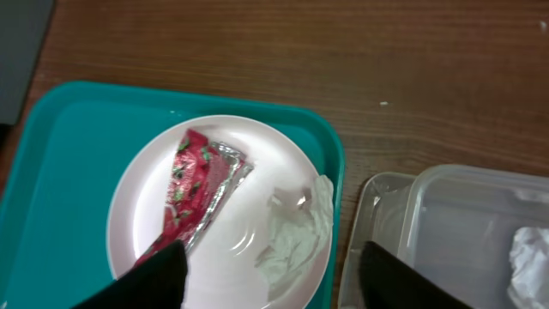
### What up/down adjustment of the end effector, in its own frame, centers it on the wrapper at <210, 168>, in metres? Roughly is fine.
0.04 metres down

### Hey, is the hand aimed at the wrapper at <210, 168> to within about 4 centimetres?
nope

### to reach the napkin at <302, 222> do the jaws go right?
yep

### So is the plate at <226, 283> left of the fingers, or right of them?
left

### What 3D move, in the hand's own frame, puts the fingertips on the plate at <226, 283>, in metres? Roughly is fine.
0.04 metres left, 0.12 metres down, 0.09 metres forward

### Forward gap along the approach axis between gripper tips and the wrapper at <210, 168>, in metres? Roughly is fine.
0.13 metres

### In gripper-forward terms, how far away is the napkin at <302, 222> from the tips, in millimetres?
110 millimetres

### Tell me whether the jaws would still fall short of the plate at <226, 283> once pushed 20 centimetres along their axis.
nope

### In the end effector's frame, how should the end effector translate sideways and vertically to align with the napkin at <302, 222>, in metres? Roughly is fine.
0.02 metres right, 0.07 metres down

